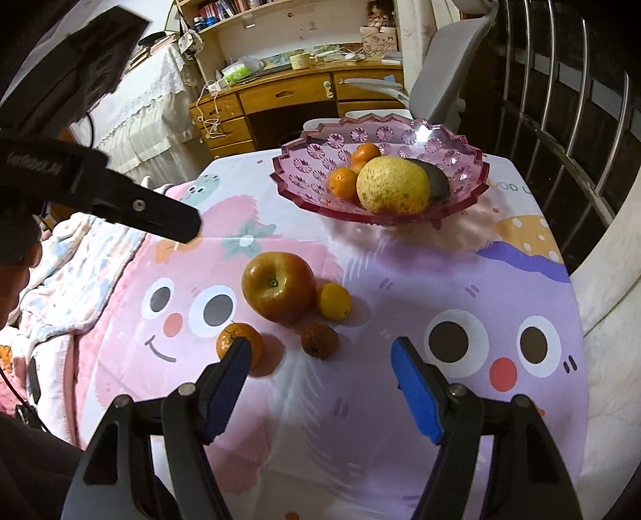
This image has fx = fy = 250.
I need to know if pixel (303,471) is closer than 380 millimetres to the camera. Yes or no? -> Yes
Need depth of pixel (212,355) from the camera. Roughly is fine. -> Looks like 23 centimetres.
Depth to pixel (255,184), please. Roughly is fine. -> I'd estimate 39 centimetres.
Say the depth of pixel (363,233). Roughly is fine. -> Roughly 28 centimetres.
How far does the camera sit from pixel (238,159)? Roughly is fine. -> Roughly 47 centimetres.
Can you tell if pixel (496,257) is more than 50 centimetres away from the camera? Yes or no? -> No
